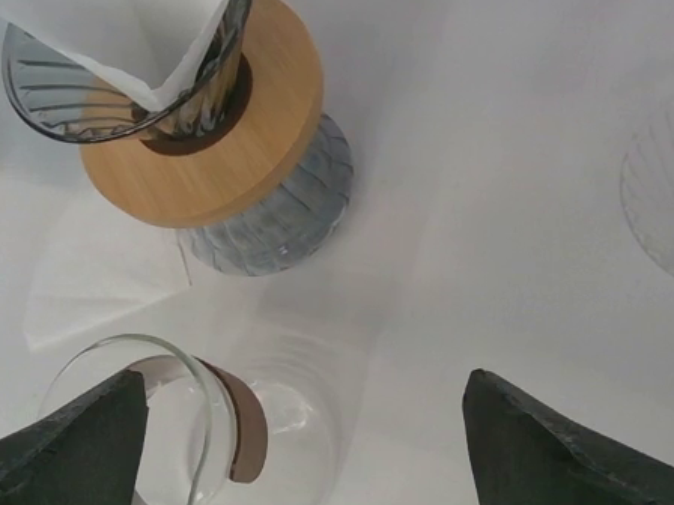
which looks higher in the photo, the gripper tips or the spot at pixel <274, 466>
the gripper tips
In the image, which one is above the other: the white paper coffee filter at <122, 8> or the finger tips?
the white paper coffee filter at <122, 8>
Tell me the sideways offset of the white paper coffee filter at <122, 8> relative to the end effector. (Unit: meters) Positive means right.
-0.077
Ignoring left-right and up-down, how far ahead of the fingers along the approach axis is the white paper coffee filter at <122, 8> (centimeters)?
18.6
